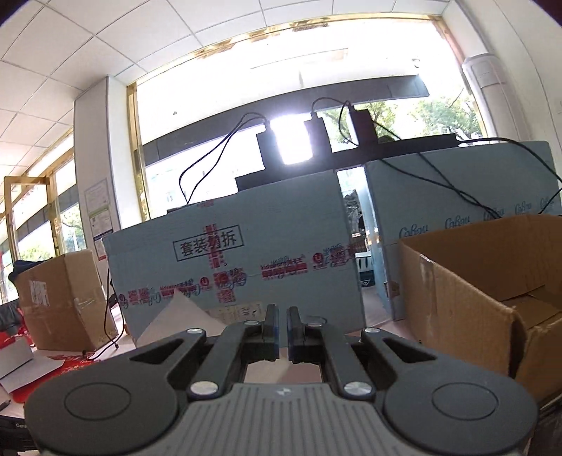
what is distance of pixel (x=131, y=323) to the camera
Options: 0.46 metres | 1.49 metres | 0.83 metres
0.46 metres
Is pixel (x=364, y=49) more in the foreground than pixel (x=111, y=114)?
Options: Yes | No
No
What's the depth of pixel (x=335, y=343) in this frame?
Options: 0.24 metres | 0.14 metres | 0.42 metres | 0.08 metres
0.08 metres
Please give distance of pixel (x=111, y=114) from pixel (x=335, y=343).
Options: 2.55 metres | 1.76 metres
2.55 metres
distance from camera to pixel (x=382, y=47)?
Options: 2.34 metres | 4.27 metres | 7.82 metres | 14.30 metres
2.34 metres
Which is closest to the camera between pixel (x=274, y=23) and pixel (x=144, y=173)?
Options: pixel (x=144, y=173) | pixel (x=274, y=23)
pixel (x=274, y=23)
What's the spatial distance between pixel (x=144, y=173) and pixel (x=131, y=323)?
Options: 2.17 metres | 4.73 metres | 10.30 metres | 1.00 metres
2.17 metres
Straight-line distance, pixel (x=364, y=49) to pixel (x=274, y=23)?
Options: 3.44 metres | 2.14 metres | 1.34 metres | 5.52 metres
1.34 metres
